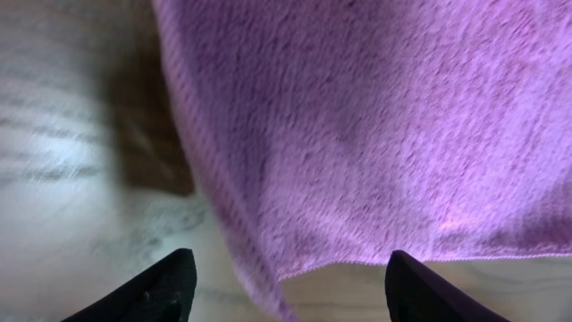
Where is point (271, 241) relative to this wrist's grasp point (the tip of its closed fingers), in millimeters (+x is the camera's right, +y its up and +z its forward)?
(-7, -2, 37)

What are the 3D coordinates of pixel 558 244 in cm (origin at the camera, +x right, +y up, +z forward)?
(19.3, -5.9, 20.6)

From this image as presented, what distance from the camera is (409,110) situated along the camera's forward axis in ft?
0.43

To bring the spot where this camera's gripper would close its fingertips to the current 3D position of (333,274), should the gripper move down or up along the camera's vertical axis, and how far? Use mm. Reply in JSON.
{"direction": "down", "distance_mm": 28}

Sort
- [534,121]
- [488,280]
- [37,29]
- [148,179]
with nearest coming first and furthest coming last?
[37,29]
[148,179]
[534,121]
[488,280]

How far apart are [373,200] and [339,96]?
56mm

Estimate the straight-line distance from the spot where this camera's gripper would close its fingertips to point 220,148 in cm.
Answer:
4.7

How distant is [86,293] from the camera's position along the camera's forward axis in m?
0.11

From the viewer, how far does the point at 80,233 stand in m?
0.10

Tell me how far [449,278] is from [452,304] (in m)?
0.18

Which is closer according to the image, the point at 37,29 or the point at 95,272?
the point at 37,29

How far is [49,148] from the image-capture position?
0.09m

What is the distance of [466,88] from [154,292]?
0.15 m

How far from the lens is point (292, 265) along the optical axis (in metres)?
0.14

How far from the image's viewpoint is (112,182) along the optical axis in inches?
3.91

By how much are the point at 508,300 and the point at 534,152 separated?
0.16 m

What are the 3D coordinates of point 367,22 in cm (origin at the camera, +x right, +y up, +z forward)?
(3.0, 5.3, 11.0)

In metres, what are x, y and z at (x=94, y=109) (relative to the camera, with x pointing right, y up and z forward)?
(-0.060, 0.016, 0.089)

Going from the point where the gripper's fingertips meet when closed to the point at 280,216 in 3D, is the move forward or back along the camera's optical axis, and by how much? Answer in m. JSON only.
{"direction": "forward", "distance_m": 0.034}

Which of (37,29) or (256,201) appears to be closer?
(37,29)

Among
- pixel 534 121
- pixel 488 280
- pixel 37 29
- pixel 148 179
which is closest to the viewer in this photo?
pixel 37 29

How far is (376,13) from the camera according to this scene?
0.11 metres

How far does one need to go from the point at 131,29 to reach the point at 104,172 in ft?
0.15

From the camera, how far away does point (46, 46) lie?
0.08 metres

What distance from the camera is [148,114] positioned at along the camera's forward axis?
96 millimetres

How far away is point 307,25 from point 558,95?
0.16 m
